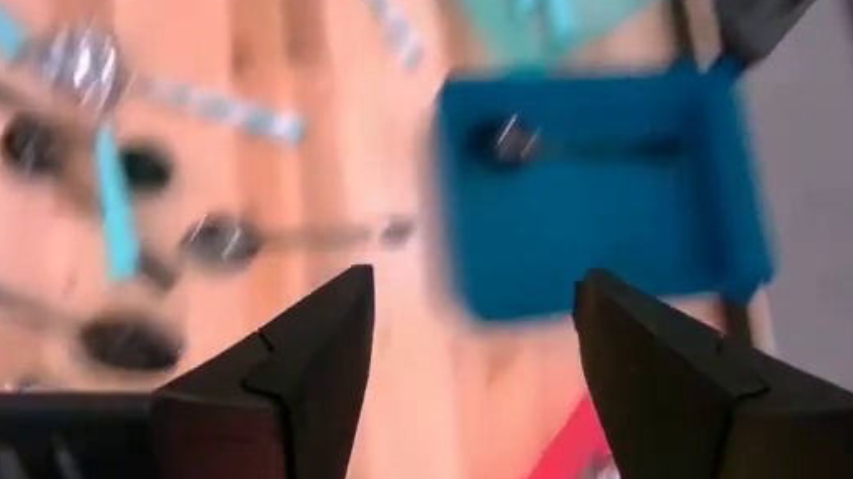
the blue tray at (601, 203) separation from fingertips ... 38.7 cm.
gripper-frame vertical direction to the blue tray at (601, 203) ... Down.
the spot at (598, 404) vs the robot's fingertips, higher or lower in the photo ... Lower.
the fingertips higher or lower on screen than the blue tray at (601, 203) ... Lower.
